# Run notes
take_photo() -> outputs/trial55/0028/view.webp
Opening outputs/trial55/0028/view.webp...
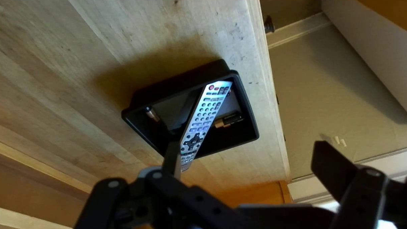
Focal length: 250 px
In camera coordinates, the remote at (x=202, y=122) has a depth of 373 mm.
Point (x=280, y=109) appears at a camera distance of 948 mm.
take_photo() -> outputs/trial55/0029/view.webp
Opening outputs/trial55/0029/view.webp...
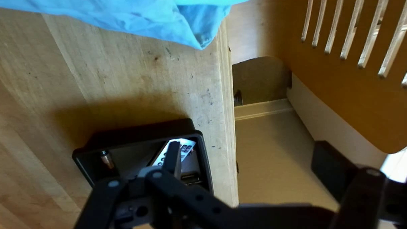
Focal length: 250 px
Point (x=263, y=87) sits 1243 mm from the camera.
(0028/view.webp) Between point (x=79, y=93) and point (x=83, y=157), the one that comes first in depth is point (x=79, y=93).
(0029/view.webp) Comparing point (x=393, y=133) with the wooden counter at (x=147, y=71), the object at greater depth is point (x=393, y=133).
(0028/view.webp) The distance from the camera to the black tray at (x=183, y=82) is 325 mm.
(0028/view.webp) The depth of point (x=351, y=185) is 99 mm.
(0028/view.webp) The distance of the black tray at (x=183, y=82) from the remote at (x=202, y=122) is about 77 mm.
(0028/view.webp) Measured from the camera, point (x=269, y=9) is 1125 mm away.
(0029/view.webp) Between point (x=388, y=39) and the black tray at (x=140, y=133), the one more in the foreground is the black tray at (x=140, y=133).
